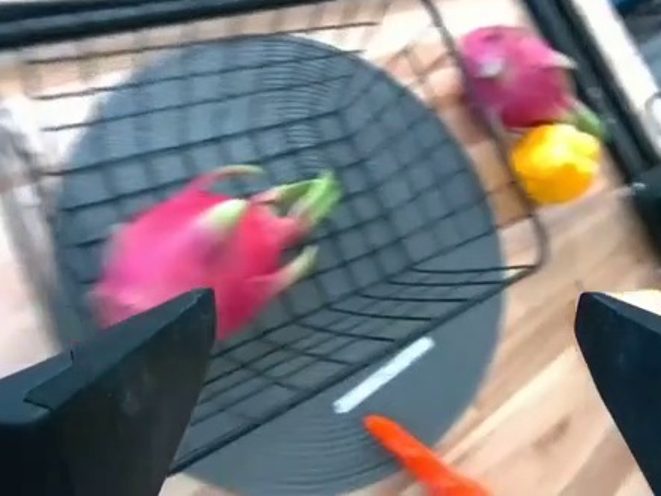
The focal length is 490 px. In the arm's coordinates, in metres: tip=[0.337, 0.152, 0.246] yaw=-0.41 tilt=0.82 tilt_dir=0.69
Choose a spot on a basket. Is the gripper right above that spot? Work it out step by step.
Basket: pixel (290, 87)
Going straight down, the gripper lands at: (210, 381)
Error right in the picture ≈ 0.040 m
Error up in the picture ≈ 0.244 m
Picture right, in the arm's axes = (cos(yaw), sin(yaw)) = (cos(-0.41), sin(-0.41)) = (0.917, -0.399)
Picture up, in the arm's axes = (-sin(yaw), cos(yaw)) = (0.399, 0.917)
Move = error right * picture right + error up * picture up = 0.040 * (0.917, -0.399) + 0.244 * (0.399, 0.917) = (0.134, 0.208) m
Target = tip + move = (0.337, 0.152) + (0.134, 0.208) = (0.471, 0.360) m
Length of the move = sqrt(0.134^2 + 0.208^2) = 0.247 m
Lined up (within 0.02 m)? 0.247 >= 0.02, so no
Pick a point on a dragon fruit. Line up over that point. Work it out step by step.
Dragon fruit: pixel (211, 239)
Going straight down, the gripper lands at: (210, 381)
Error right in the picture ≈ -0.022 m
Error up in the picture ≈ 0.069 m
Picture right, in the arm's axes = (cos(yaw), sin(yaw)) = (cos(-0.41), sin(-0.41)) = (0.917, -0.399)
Picture up, in the arm's axes = (-sin(yaw), cos(yaw)) = (0.399, 0.917)
Move = error right * picture right + error up * picture up = -0.022 * (0.917, -0.399) + 0.069 * (0.399, 0.917) = (0.007, 0.072) m
Target = tip + move = (0.337, 0.152) + (0.007, 0.072) = (0.344, 0.224) m
Length of the move = sqrt(0.007^2 + 0.072^2) = 0.072 m
Lined up before the move (within 0.02 m)? 0.072 >= 0.02, so no
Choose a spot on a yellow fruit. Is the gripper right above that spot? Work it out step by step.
Yellow fruit: pixel (558, 152)
Going straight down, the gripper lands at: (210, 381)
Error right in the picture ≈ 0.289 m
Error up in the picture ≈ 0.212 m
Picture right, in the arm's axes = (cos(yaw), sin(yaw)) = (cos(-0.41), sin(-0.41)) = (0.917, -0.399)
Picture up, in the arm's axes = (-sin(yaw), cos(yaw)) = (0.399, 0.917)
Move = error right * picture right + error up * picture up = 0.289 * (0.917, -0.399) + 0.212 * (0.399, 0.917) = (0.350, 0.079) m
Target = tip + move = (0.337, 0.152) + (0.350, 0.079) = (0.687, 0.231) m
Length of the move = sqrt(0.350^2 + 0.079^2) = 0.359 m
Lined up (within 0.02 m)? 0.359 >= 0.02, so no
